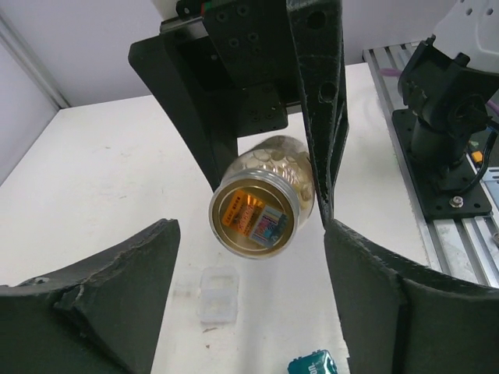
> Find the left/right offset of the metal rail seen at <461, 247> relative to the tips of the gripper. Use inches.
Right: 9.0 in.
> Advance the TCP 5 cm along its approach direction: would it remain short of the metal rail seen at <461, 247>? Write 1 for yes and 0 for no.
1
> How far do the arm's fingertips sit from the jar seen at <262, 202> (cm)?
2.4 cm.
